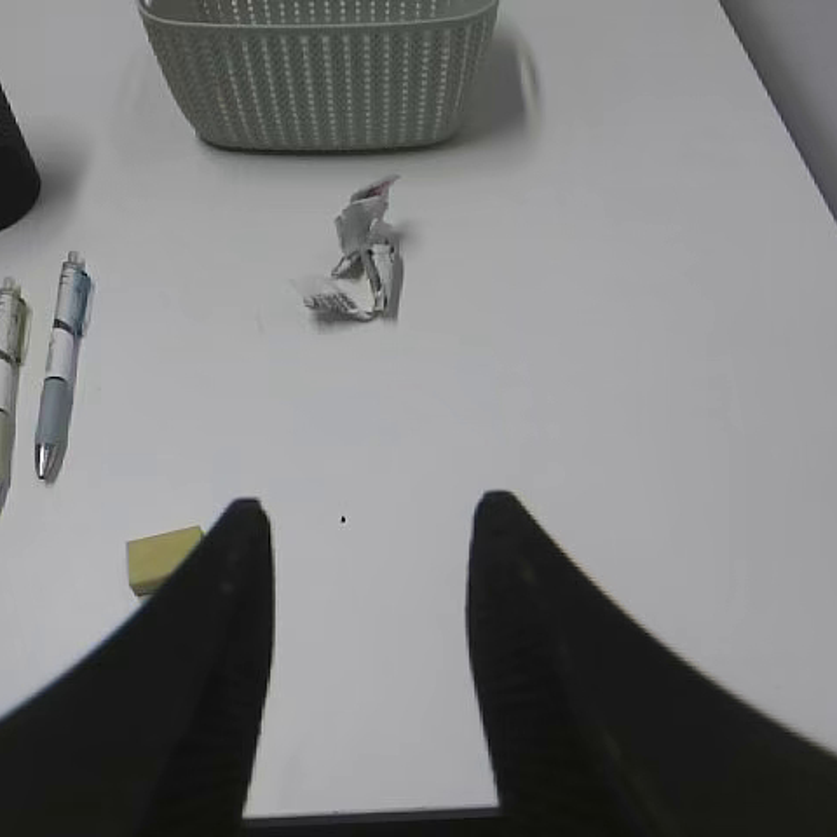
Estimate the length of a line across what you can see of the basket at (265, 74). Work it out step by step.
Physical size ≈ 17.9 cm
Edge pixels: (164, 75), (475, 75)
Apparent size = 475 - 164 = 311 px
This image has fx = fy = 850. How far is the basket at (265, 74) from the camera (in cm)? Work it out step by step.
Distance from the camera = focal length · physical size / apparent size = 850 · 17.9 / 311 = 48.9 cm
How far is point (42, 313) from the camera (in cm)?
45.8
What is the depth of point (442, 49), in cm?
46.8
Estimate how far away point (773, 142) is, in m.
0.524
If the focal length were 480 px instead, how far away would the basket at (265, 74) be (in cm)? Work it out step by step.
Distance from the camera = focal length · physical size / apparent size = 480 · 17.9 / 311 = 27.6 cm
